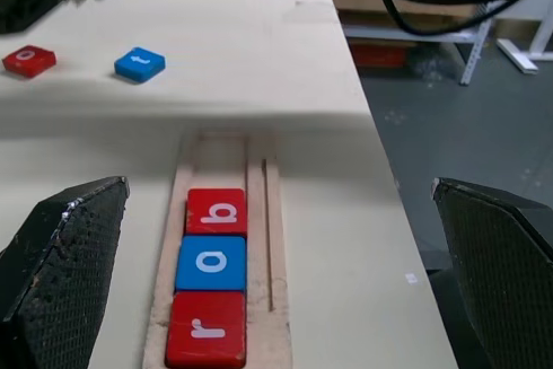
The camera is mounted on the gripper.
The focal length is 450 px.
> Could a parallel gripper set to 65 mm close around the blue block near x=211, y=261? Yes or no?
yes
